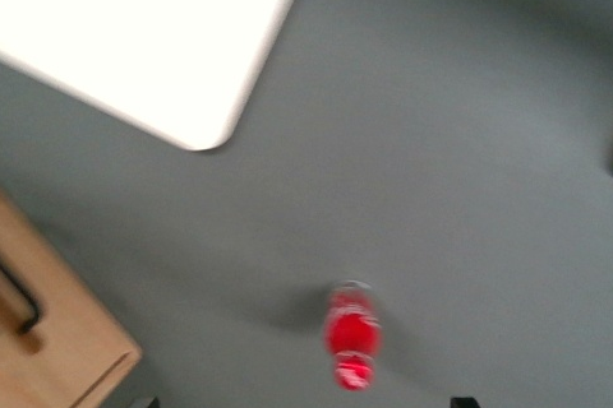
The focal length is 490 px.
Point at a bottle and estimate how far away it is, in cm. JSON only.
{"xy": [351, 324], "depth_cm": 47.2}
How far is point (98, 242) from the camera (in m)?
0.577
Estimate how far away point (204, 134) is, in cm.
54.6
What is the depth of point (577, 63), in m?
0.532
